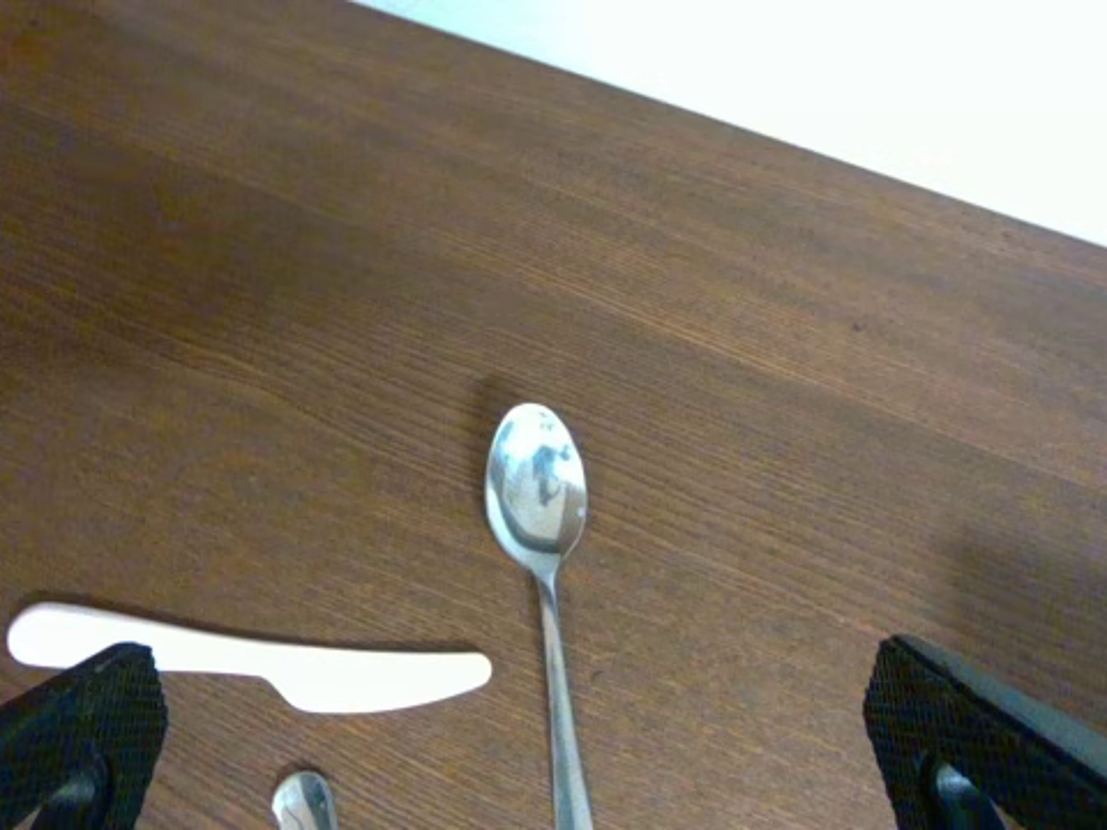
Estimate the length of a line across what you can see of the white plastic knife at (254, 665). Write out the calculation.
Actual span ≈ 17.1 cm
Edge pixels: (7, 636), (470, 691)
Span in the image = √((470 - 7)² + (691 - 636)²) = 466 px
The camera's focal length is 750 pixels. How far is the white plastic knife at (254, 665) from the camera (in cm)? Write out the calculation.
Depth = focal length × actual span / span in the image = 750 × 17.1 / 466 = 27.5 cm
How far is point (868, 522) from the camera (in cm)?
31.8
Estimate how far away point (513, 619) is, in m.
0.29
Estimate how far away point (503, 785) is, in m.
0.26
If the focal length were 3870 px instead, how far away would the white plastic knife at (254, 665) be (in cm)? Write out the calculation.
Depth = focal length × actual span / span in the image = 3870 × 17.1 / 466 = 142.0 cm
